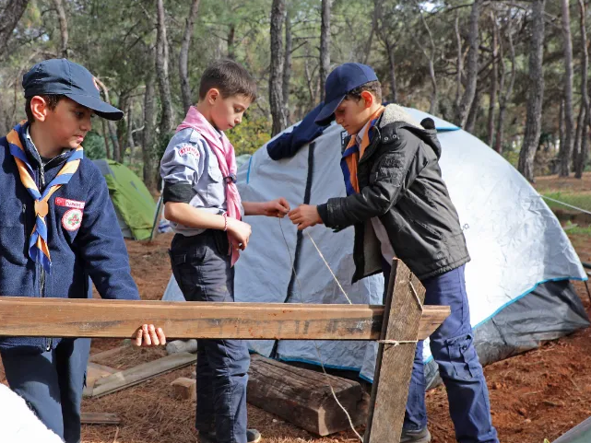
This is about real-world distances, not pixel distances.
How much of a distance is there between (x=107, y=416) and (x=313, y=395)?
1158 mm

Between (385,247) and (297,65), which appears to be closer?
(385,247)

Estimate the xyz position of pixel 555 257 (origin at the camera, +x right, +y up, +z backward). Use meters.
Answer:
(1.88, -0.26, -4.58)

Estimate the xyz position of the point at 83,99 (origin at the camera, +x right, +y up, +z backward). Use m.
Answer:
(-0.67, 0.39, -1.85)

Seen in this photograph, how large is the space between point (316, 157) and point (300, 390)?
1811 millimetres

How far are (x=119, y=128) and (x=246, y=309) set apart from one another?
23.0 m

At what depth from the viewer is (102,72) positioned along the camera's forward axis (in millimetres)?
19383

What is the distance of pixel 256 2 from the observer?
1954 cm

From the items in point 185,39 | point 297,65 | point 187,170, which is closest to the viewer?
point 187,170

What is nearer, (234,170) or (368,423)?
(368,423)

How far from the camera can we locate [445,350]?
2620mm

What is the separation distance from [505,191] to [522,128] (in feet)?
107

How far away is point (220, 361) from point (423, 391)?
1.15 m

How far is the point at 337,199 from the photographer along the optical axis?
2.58m

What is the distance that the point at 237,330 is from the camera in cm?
187

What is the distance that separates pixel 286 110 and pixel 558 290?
7.19 meters

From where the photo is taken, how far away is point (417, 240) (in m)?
2.61

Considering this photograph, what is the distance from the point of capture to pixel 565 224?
10516 mm

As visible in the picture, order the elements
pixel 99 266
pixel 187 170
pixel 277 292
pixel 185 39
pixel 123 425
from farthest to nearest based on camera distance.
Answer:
pixel 185 39 > pixel 277 292 > pixel 123 425 > pixel 187 170 > pixel 99 266

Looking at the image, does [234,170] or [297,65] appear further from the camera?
[297,65]

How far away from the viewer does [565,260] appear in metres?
4.60

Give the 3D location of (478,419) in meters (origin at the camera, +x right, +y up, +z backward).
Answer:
(0.77, -0.84, -2.66)

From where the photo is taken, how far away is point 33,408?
1.88m
